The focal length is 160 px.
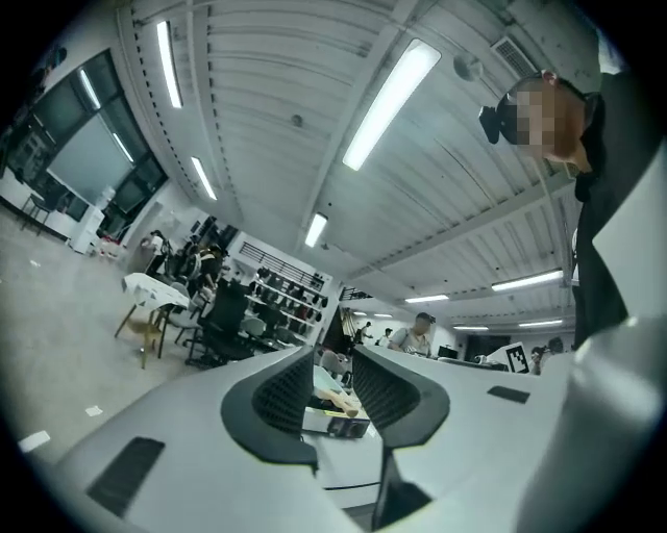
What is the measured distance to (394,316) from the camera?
178.58 inches

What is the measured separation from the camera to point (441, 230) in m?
2.098

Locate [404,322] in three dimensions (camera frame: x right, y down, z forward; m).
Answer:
(2.253, 1.602, 4.433)

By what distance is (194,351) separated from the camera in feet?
5.448

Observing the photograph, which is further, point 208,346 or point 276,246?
point 276,246

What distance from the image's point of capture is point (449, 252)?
2.344 meters

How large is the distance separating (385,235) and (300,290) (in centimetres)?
228.2

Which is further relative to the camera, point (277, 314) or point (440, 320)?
point (440, 320)

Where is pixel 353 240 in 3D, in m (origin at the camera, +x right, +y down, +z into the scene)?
(0.487, -0.629, 3.339)

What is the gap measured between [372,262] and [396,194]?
2.151 meters

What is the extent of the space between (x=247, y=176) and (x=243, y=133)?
0.947 m

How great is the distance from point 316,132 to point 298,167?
653 millimetres

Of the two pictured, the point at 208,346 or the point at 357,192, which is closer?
the point at 208,346

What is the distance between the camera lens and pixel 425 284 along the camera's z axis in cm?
357.8

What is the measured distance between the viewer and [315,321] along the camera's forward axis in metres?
3.674

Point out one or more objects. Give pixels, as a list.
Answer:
- stove (331,419)

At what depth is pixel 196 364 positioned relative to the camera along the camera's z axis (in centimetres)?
149.5

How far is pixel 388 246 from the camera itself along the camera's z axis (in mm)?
3026
